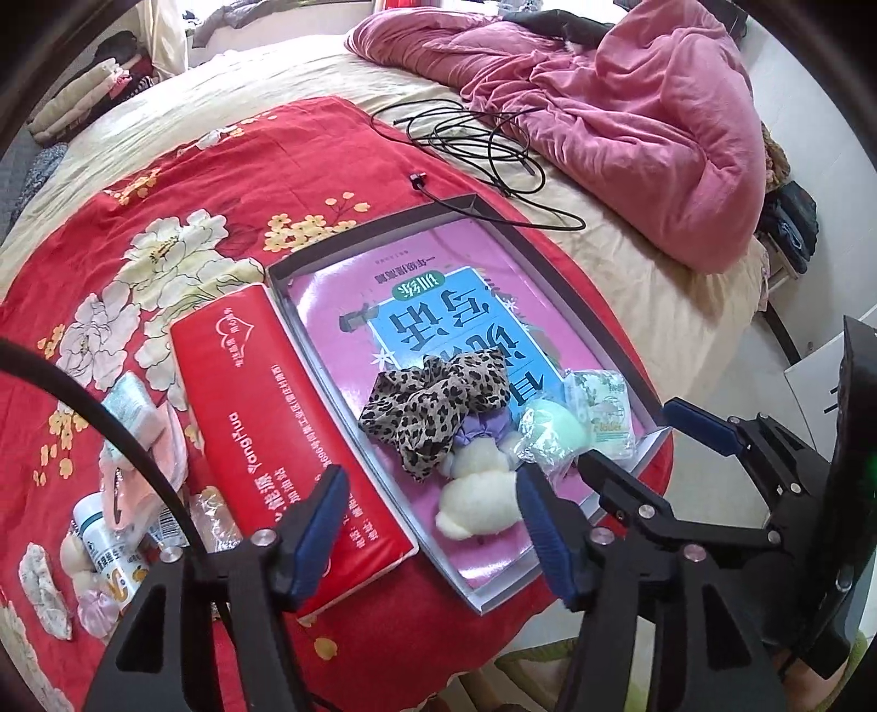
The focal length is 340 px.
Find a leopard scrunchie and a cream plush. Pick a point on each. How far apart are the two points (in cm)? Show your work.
Leopard scrunchie: at (433, 406), depth ≈ 19.1 cm
Cream plush: at (477, 492), depth ≈ 19.2 cm
Difference in the image plane ≈ 5.8 cm
Depth difference = 19.2 − 19.1 = 0.1 cm
Distance = √(difference in the image plane² + depth difference²) = √(5.8² + 0.1²) = 5.8 cm
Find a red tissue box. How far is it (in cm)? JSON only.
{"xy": [263, 415], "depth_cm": 14.8}
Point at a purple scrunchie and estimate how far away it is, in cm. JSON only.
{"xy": [481, 430], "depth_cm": 21.2}
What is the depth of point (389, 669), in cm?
16.5
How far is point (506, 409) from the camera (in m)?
0.23
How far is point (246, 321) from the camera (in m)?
0.17
